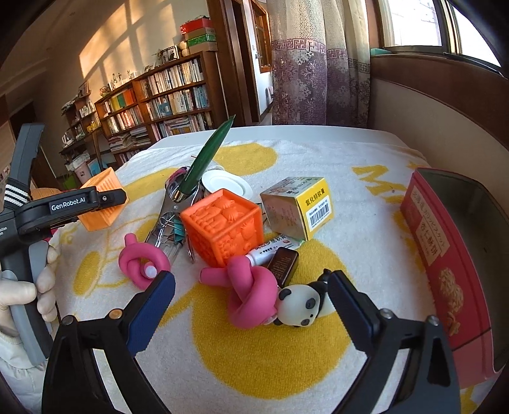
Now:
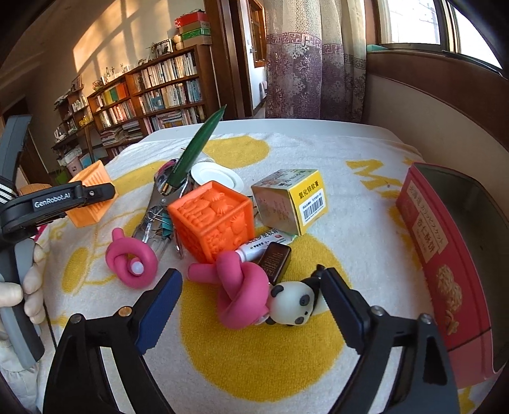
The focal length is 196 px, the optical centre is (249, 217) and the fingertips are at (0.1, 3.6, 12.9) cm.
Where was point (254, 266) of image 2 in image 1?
[264, 269]
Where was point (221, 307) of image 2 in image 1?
[231, 309]
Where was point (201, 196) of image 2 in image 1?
[213, 204]
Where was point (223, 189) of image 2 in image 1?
[233, 197]
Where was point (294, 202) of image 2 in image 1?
[301, 209]
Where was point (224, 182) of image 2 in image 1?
[234, 190]
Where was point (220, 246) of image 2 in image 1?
[231, 251]
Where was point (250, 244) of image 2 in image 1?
[259, 249]
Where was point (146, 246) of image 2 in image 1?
[159, 251]
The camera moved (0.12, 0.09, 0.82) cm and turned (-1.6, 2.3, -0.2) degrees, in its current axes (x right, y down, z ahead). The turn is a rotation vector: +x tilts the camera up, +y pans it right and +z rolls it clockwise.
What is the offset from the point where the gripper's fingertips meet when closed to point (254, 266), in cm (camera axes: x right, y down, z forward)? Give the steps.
Match in image 1: (264, 269)
Lens distortion: small
Corrected for the turn = (264, 269) rotated by (1.6, -2.3, 0.2) degrees = (256, 263)
Shift in y = 263 - 266 = -3 px, too small to triangulate
Estimated depth ≈ 12.2 cm
Right of the camera = (x - centre x) · depth / focal length = (254 - 249) · 12.2 / 196 = 0.3 cm
Down from the camera = (y - centre y) · depth / focal length = (266 - 217) · 12.2 / 196 = 3.0 cm
Offset = (right, down, depth) - fingertips = (0.3, 3.0, 12.2) - (0.1, 3.6, 12.9) = (0.2, -0.6, -0.7) cm
Between the fingers? yes
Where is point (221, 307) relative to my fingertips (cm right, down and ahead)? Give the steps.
Match in image 1: (231, 309)
Lens distortion: small
Corrected for the turn = (231, 309) rotated by (1.6, -2.3, 0.2) degrees = (223, 303)
Shift in y = 303 - 307 = -4 px, too small to triangulate
Estimated depth ≈ 11.6 cm
Right of the camera ≈ -1.8 cm
Down from the camera ≈ 5.8 cm
Offset = (right, down, depth) - fingertips = (-1.8, 5.8, 11.6) - (0.1, 3.6, 12.9) = (-1.9, 2.2, -1.3) cm
Between the fingers? maybe
